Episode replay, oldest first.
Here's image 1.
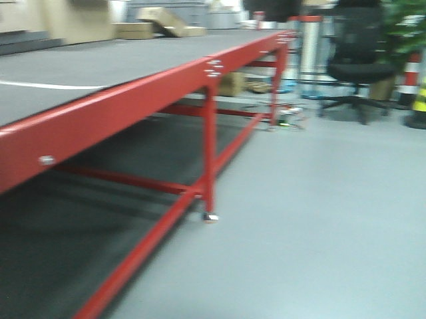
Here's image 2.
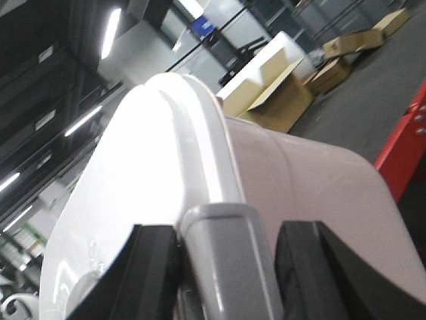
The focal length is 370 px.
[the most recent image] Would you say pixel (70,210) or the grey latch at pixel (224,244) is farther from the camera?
pixel (70,210)
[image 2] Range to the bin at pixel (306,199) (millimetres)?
202
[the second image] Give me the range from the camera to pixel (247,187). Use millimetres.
164
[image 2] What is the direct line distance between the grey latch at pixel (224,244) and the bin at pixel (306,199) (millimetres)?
110
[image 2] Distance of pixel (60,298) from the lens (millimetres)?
216
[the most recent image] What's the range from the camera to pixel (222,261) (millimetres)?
100
